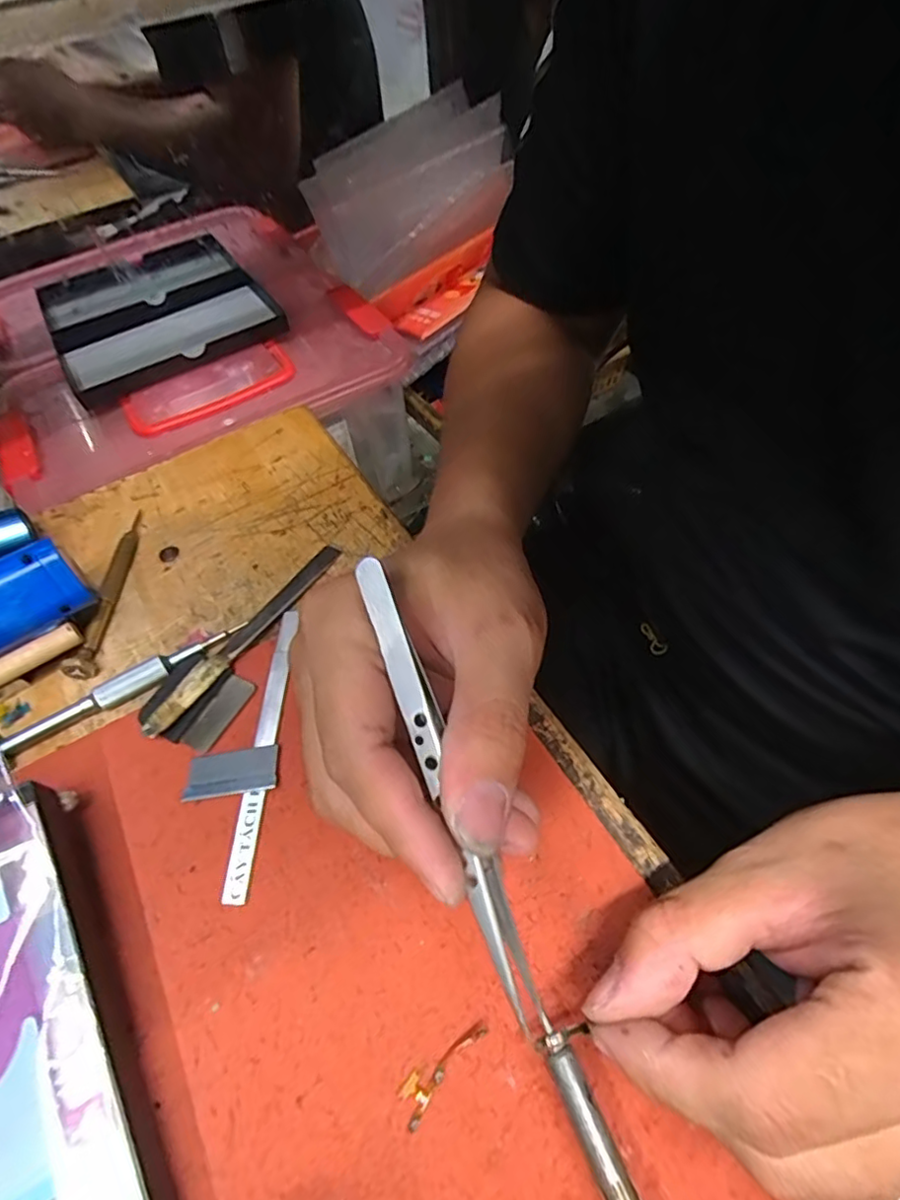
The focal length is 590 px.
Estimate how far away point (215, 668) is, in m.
0.277
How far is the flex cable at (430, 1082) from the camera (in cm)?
17.9
